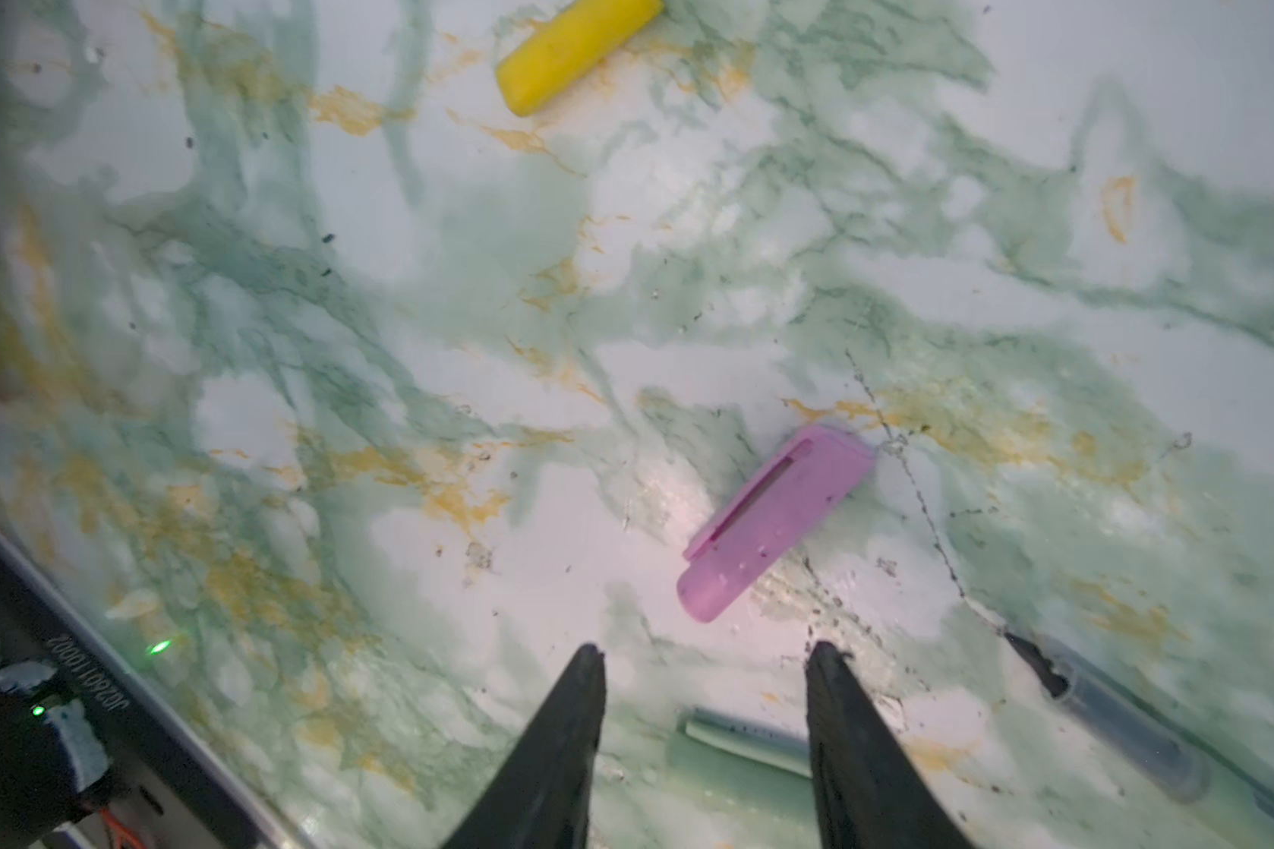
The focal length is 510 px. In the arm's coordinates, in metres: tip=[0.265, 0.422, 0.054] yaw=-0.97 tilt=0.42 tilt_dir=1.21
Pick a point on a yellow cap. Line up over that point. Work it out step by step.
Yellow cap: at (578, 33)
Where the gripper would land: (723, 590)
Offset right in the picture ~ -0.035 m
Offset up in the picture ~ 0.122 m
Picture right, in the arm's axes = (cos(yaw), sin(yaw)) = (cos(-0.97), sin(-0.97)) = (0.565, -0.825)
Picture up, in the arm's axes = (-sin(yaw), cos(yaw)) = (0.825, 0.565)
Move = offset right * picture right + offset up * picture up = -0.035 * (0.565, -0.825) + 0.122 * (0.825, 0.565) = (0.081, 0.098) m
Target = tip + move = (0.265, 0.422) + (0.081, 0.098) = (0.346, 0.520) m
Length of the move = sqrt(0.081**2 + 0.098**2) = 0.127 m
Lined up before moving (within 0.02 m)? 0.127 >= 0.02, so no
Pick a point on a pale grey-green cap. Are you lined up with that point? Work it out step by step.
Pale grey-green cap: at (745, 743)
Where the gripper would land: (723, 590)
Offset right in the picture ~ 0.006 m
Offset up in the picture ~ -0.045 m
Picture right, in the arm's axes = (cos(yaw), sin(yaw)) = (cos(-0.97), sin(-0.97)) = (0.565, -0.825)
Picture up, in the arm's axes = (-sin(yaw), cos(yaw)) = (0.825, 0.565)
Move = offset right * picture right + offset up * picture up = 0.006 * (0.565, -0.825) + (-0.045) * (0.825, 0.565) = (-0.034, -0.030) m
Target = tip + move = (0.265, 0.422) + (-0.034, -0.030) = (0.231, 0.392) m
Length of the move = sqrt((-0.034)**2 + (-0.030)**2) = 0.045 m
Lined up (within 0.02 m)? 0.045 >= 0.02, so no
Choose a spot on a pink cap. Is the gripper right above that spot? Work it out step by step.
Pink cap: at (776, 521)
Where the gripper would land: (723, 590)
Offset right in the picture ~ 0.012 m
Offset up in the picture ~ 0.018 m
Picture right, in the arm's axes = (cos(yaw), sin(yaw)) = (cos(-0.97), sin(-0.97)) = (0.565, -0.825)
Picture up, in the arm's axes = (-sin(yaw), cos(yaw)) = (0.825, 0.565)
Move = offset right * picture right + offset up * picture up = 0.012 * (0.565, -0.825) + 0.018 * (0.825, 0.565) = (0.022, 0.000) m
Target = tip + move = (0.265, 0.422) + (0.022, 0.000) = (0.287, 0.422) m
Length of the move = sqrt(0.022**2 + 0.000**2) = 0.022 m
Lined up (within 0.02 m)? 0.022 >= 0.02, so no
